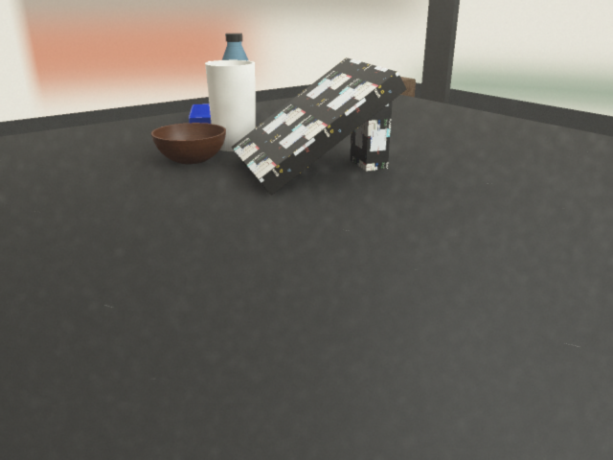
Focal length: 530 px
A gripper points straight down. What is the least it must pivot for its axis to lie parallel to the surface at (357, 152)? 0°
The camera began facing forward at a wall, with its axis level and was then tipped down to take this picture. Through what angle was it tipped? 24°
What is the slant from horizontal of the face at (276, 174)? 89°
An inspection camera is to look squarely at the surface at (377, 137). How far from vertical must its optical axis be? 90°
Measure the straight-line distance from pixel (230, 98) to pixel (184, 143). 0.13 m
